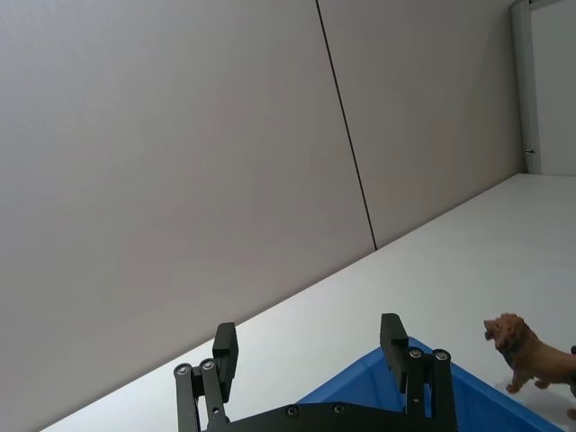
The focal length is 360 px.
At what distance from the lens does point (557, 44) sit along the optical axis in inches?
25.49

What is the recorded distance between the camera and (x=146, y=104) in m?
0.444

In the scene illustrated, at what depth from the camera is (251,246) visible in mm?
534

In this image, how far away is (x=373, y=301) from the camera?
19.84 inches

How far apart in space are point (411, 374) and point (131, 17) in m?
0.478

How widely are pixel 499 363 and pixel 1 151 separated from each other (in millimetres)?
566

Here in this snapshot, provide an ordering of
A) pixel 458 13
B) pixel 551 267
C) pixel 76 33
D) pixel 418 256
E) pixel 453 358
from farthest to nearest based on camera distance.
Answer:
pixel 458 13
pixel 418 256
pixel 551 267
pixel 76 33
pixel 453 358

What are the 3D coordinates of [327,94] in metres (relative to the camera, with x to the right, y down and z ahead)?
(0.060, -0.185, 0.563)

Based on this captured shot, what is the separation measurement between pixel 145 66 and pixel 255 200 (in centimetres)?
22.7

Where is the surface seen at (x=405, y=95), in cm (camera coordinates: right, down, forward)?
(20.8, -20.5, 63.2)

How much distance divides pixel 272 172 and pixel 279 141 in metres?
0.047

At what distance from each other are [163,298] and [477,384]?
38.1 centimetres

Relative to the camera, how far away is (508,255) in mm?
520

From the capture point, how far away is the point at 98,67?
41.5 centimetres

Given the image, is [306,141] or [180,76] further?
[306,141]

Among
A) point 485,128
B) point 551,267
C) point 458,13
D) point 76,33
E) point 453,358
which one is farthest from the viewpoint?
point 485,128

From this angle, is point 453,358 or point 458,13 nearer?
point 453,358

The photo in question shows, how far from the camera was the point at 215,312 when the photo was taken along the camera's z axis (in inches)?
20.47

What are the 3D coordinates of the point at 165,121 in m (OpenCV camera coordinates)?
(-0.160, -0.115, 0.456)

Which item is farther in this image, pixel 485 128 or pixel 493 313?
pixel 485 128

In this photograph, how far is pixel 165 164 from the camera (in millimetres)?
462

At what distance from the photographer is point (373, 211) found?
0.637 meters

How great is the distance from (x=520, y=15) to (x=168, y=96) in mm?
683
